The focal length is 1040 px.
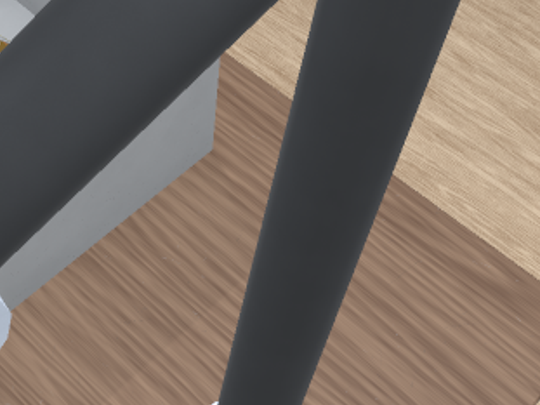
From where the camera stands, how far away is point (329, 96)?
48.9 centimetres

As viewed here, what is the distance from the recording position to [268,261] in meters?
0.614

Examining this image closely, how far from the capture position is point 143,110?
0.374m

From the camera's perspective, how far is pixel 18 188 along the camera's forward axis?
0.372m

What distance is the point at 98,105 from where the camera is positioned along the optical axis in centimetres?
36.4

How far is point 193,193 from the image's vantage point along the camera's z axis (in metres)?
1.195

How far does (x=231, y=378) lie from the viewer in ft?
2.439
